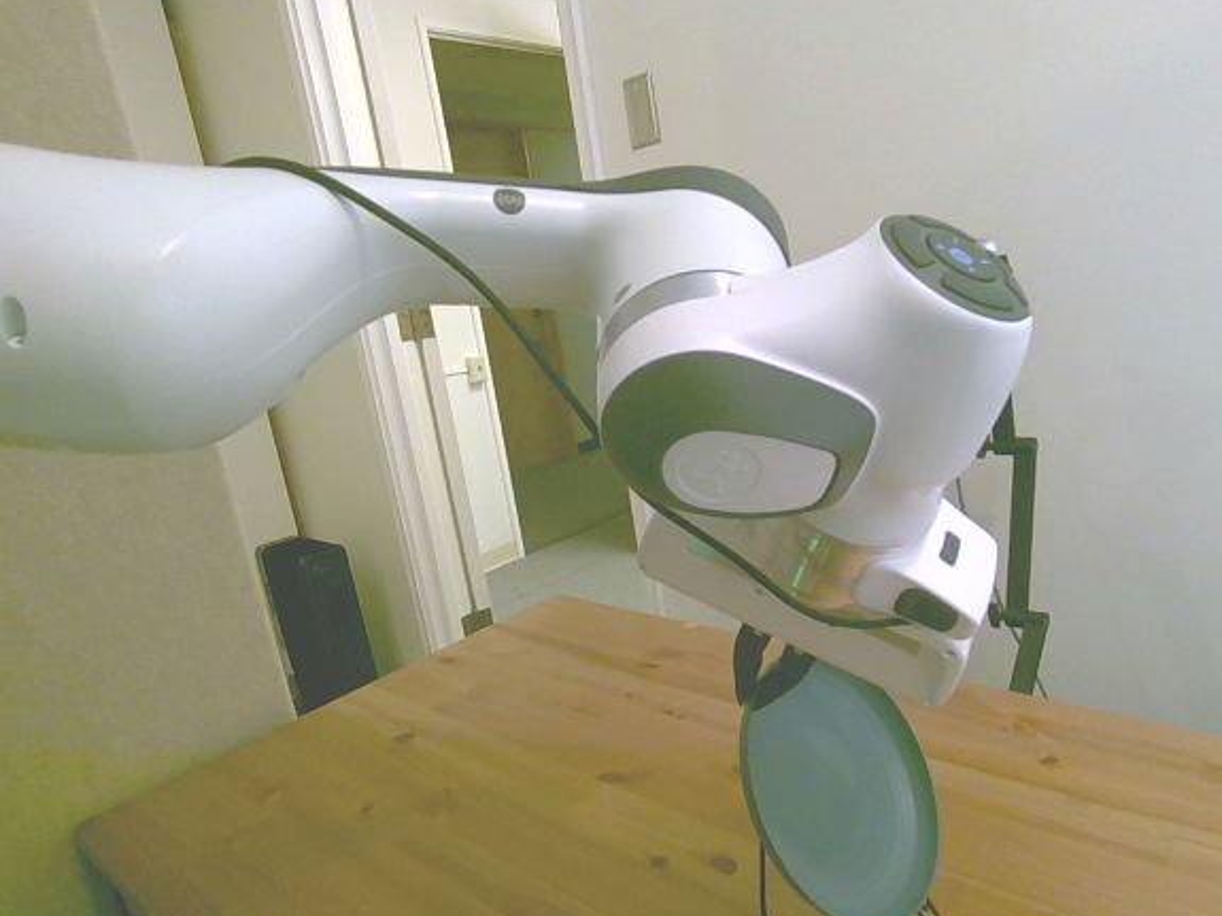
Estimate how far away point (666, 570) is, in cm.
49.8
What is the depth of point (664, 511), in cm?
46.6
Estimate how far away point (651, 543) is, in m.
0.487
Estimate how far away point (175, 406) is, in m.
0.302
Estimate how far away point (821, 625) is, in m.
0.472
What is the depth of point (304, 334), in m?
0.342
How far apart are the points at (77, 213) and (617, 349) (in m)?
0.186
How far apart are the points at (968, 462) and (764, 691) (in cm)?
24.3
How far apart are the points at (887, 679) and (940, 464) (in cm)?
17.1
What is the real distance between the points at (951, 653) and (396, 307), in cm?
32.5
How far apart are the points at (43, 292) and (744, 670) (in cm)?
40.6
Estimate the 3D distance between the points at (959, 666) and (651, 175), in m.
0.291
